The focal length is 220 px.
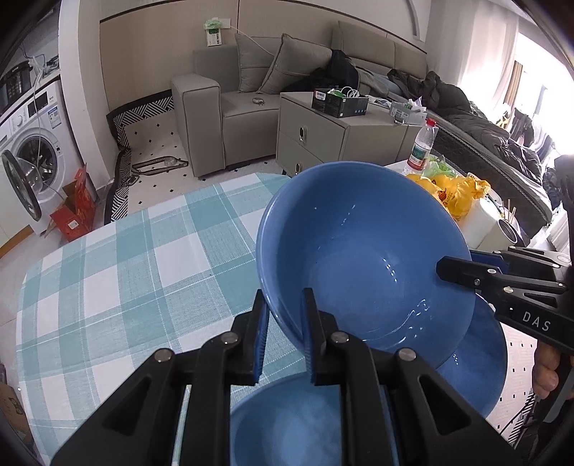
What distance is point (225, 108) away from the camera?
3.291ft

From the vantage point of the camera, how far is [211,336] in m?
0.231

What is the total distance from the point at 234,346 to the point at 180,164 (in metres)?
1.435

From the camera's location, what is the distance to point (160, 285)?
26.5 cm

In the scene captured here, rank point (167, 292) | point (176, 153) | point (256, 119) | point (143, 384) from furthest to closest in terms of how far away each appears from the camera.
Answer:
point (176, 153) > point (256, 119) > point (167, 292) > point (143, 384)

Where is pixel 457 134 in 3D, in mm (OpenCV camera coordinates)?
(1172, -710, 1033)

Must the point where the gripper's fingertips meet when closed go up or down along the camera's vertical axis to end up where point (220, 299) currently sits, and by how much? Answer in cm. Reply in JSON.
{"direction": "down", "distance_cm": 4.3}

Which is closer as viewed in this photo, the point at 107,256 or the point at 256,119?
the point at 107,256

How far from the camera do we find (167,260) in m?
0.293

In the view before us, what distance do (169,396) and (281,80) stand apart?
4.940 feet

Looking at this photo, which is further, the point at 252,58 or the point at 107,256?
the point at 252,58

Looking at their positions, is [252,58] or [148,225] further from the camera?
[252,58]

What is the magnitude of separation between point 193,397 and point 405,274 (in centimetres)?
19.6

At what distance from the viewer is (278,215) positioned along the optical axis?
0.473ft

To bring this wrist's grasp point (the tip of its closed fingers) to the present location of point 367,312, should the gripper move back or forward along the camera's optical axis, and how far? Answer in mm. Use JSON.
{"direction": "forward", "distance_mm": 45}

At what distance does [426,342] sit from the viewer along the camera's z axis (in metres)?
0.123

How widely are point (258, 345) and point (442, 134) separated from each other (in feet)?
5.500

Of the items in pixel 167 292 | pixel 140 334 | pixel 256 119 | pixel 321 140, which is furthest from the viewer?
pixel 256 119

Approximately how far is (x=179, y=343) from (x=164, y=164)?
4.505 ft

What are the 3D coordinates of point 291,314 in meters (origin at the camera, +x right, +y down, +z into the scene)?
(0.003, 0.040, 0.112)

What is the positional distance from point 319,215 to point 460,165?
5.042ft

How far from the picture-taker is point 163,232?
0.325m

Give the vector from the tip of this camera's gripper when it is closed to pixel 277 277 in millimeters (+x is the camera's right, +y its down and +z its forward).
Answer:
(-4, -12, -7)

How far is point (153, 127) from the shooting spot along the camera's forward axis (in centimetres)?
133.5

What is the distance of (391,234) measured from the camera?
7.60 inches

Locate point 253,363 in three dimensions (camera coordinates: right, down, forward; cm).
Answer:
(-1.1, 4.4, 6.7)

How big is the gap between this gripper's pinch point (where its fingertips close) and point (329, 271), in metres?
0.072
